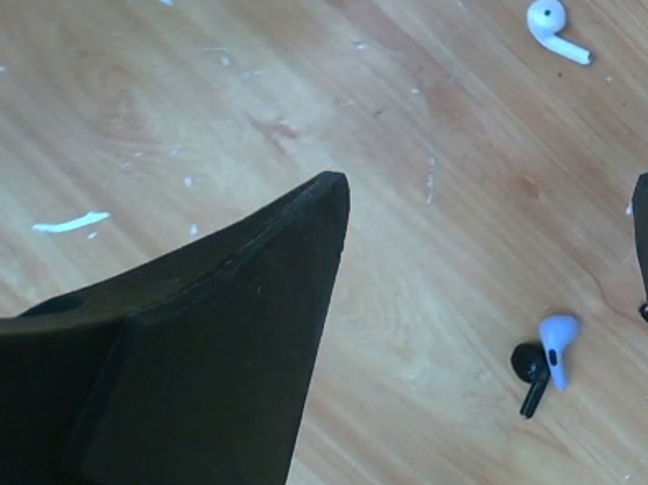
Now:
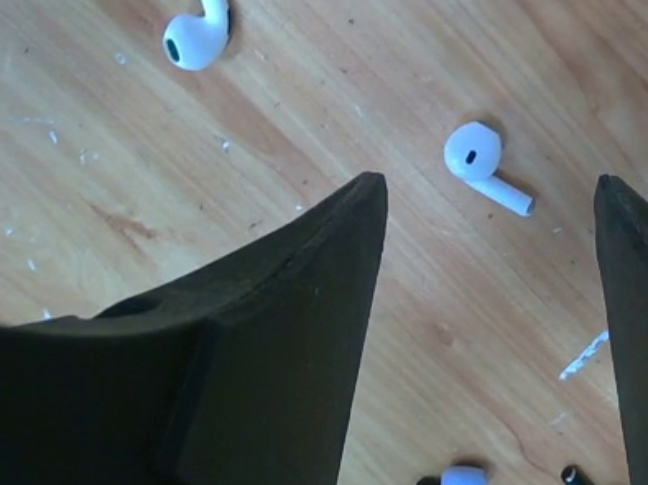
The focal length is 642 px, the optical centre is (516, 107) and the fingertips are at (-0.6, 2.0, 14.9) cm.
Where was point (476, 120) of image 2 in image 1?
out of view
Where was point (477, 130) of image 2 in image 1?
[547, 2]
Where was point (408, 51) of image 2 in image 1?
out of view
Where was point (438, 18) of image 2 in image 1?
out of view
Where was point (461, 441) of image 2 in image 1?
[550, 296]
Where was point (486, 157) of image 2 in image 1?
[555, 16]
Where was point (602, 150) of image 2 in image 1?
[633, 11]
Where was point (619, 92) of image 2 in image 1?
out of view
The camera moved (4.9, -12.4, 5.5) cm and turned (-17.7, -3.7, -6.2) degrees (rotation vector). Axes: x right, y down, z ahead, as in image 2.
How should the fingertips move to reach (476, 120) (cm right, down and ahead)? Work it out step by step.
In image 1: out of view, so can't triangulate
Estimated depth ~ 18.5 cm
Right of the camera = (x - centre x) * depth / focal length = (476 - 516) * 18.5 / 642 = -1.2 cm
Down from the camera = (y - centre y) * depth / focal length = (120 - 107) * 18.5 / 642 = 0.4 cm
Offset = (right, down, depth) - fingertips = (-1.2, 0.4, 18.5) - (-0.6, 2.0, 14.9) = (-0.6, -1.6, 3.6) cm
Is that point where the fingertips would close? no
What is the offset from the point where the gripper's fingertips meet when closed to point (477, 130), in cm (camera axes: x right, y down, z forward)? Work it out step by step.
In image 1: (547, 2)
Lens distortion: small
Corrected for the turn = (547, 2) rotated by (17.7, 3.7, 6.2) degrees = (619, -214)
Shift in y = -214 - 130 = -344 px
Pixels from centre = -214 - 107 = -321 px
Depth = (focal length * move down - pixels from centre * move ahead) / shift = (642 * (-12.4) - (-321) * 5.5) / (-344) = (-7960.8 - (-1765.5)) / (-344) = -6195.3 / (-344) = 18.0 cm
Right of the camera = (x - centre x) * depth / focal length = (477 - 516) * 18.0 / 642 = -1.1 cm
Down from the camera = (y - centre y) * depth / focal length = (130 - 107) * 18.0 / 642 = 0.6 cm
Offset = (right, down, depth) - fingertips = (-1.1, 0.6, 18.0) - (-0.6, 2.0, 14.9) = (-0.5, -1.4, 3.1) cm
Is that point where the fingertips would close? no
